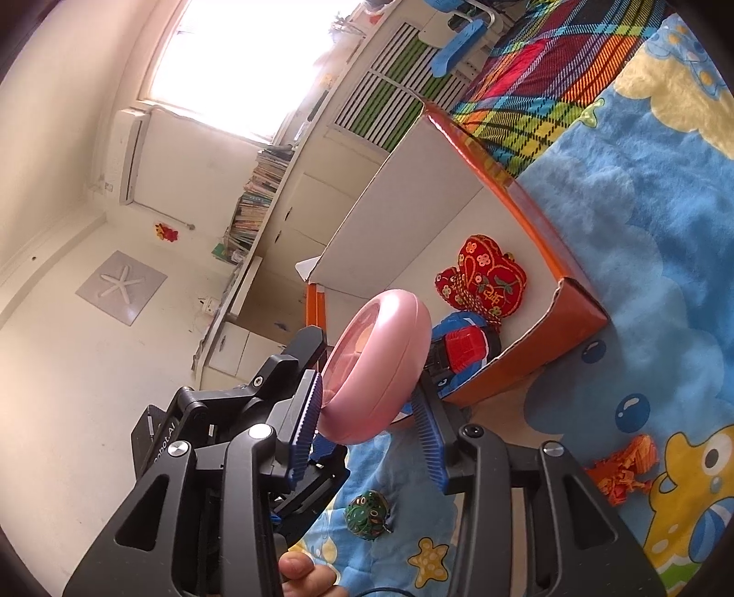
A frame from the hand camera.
From the spot at (305, 487), how far is the spot at (539, 351)? Use meters. -> About 0.151m
red embroidered cushion visible? Reply YES or NO. -> YES
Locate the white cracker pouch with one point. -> I can't tell, because I don't see any white cracker pouch.
The spot at (504, 269) and the spot at (240, 199): which is further from the camera? -> The spot at (240, 199)
